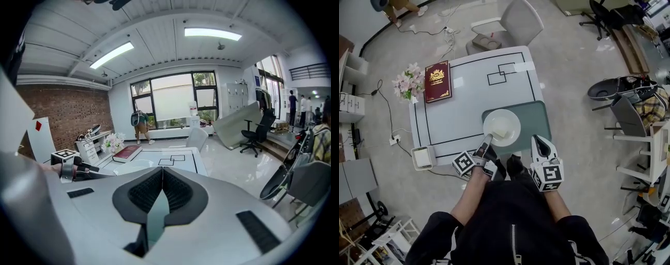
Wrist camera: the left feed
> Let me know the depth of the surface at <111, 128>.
3.3 meters
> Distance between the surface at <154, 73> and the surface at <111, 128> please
3.1 meters
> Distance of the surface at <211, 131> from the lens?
2.6 meters
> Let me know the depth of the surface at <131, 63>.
2.1 meters
